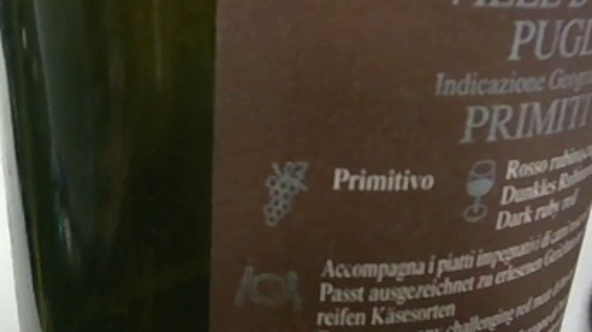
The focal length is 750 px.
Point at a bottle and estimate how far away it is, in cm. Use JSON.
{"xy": [314, 59], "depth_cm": 5.8}
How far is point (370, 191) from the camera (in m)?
0.06
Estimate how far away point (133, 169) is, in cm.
6.6
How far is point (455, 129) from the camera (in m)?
0.06
